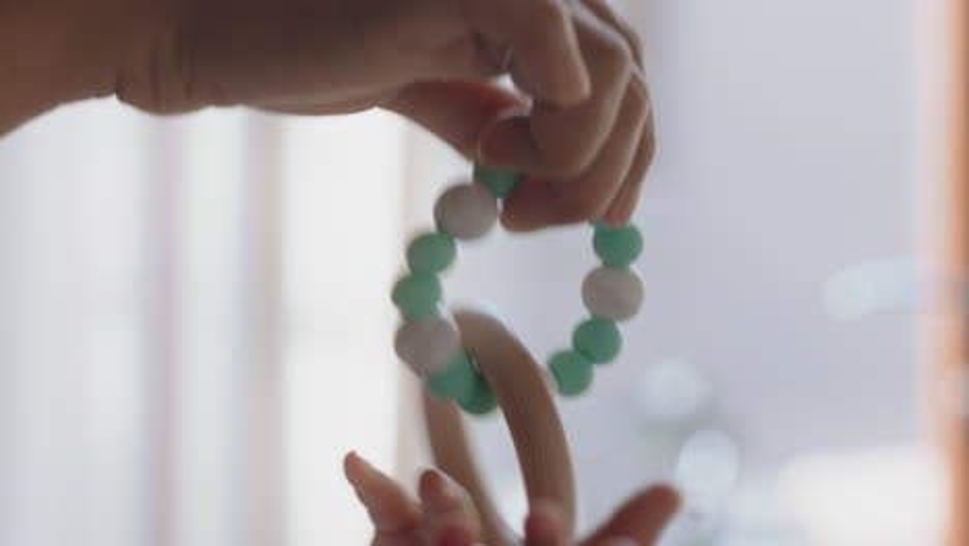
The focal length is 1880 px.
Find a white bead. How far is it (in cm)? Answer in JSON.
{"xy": [427, 344], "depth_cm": 43.2}
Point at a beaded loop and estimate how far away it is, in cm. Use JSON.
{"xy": [442, 331], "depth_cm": 43.3}
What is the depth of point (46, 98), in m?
0.43
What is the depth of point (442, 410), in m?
0.47
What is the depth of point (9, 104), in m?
0.43
